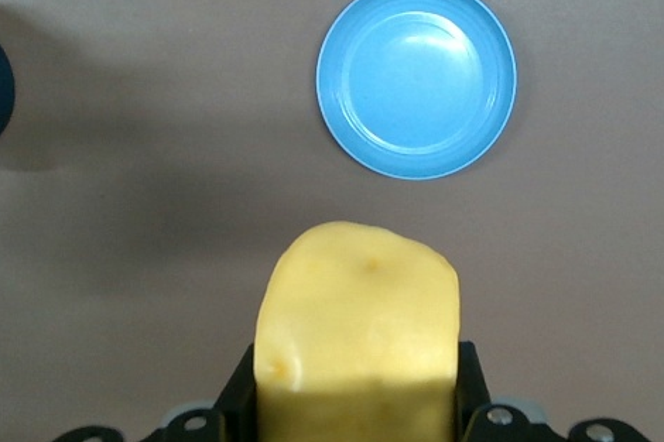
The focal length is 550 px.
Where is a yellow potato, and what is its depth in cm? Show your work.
Position in the image: (355, 367)
Edges: (255, 363), (457, 363)
Size in the image = 457 − 255 = 202 px
Physical size ≈ 4.8 cm
Distance = focal length × physical size ÷ size in the image = 550 × 4.8 ÷ 202 = 13.1 cm
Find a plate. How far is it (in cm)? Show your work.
Position in the image: (417, 67)
Edges: (317, 79), (516, 79)
Size in the image = 516 − 317 = 199 px
Physical size ≈ 19.8 cm
Distance = focal length × physical size ÷ size in the image = 550 × 19.8 ÷ 199 = 54.7 cm
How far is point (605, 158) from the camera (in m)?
0.572
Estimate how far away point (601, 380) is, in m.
0.625
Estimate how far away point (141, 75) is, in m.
0.570
